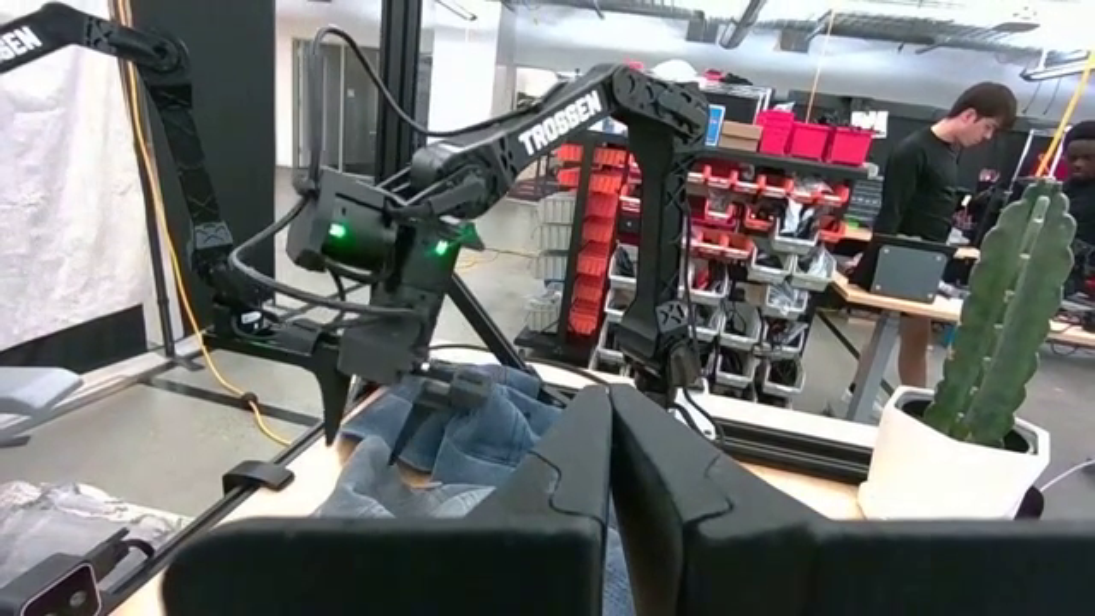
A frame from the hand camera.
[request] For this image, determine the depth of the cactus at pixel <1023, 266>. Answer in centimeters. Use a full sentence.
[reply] The cactus at pixel <1023, 266> appears at a camera distance of 48.3 cm.
